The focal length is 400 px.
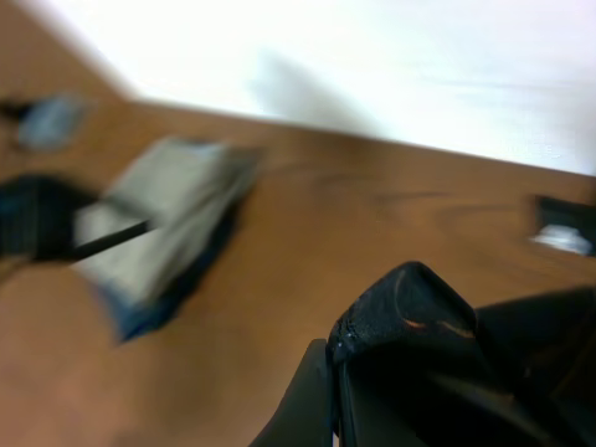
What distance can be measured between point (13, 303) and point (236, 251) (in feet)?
1.753

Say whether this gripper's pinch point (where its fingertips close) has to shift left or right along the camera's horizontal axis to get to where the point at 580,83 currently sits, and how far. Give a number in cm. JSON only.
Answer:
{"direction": "right", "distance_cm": 26.6}

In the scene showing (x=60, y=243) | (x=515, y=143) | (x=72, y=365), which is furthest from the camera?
(x=72, y=365)

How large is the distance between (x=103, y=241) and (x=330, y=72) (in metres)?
0.372

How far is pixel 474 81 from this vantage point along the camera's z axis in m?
0.433

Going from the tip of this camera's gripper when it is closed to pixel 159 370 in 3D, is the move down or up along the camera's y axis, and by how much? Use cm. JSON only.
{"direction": "down", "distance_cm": 18.8}

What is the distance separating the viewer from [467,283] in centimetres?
47.7

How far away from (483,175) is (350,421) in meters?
0.536

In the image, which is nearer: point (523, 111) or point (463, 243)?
point (523, 111)

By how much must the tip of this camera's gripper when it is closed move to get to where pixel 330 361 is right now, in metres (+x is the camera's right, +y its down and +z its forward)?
(-0.001, -0.007, -0.014)

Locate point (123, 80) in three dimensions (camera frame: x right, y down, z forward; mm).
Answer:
(-412, -342, 992)

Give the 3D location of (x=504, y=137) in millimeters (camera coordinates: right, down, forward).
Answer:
(262, -109, 487)

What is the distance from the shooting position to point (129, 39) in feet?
2.571

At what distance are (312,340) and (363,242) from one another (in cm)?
15.1

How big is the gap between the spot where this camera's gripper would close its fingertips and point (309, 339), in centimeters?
46.1

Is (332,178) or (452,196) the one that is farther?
(332,178)

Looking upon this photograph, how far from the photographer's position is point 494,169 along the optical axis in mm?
525

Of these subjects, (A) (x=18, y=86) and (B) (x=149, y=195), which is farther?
(A) (x=18, y=86)

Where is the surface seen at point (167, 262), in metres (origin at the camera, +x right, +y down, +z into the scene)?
(-0.188, 0.057, 0.602)

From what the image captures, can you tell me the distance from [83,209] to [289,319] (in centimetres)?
32.5

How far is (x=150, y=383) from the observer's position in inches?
24.62

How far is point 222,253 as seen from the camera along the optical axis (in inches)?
26.57

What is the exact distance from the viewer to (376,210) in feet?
1.902

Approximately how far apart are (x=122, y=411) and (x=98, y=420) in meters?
0.045

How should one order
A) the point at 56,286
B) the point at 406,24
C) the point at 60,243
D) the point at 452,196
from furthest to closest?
the point at 56,286
the point at 452,196
the point at 406,24
the point at 60,243

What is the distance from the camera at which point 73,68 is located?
91.3 centimetres

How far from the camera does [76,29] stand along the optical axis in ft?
2.863
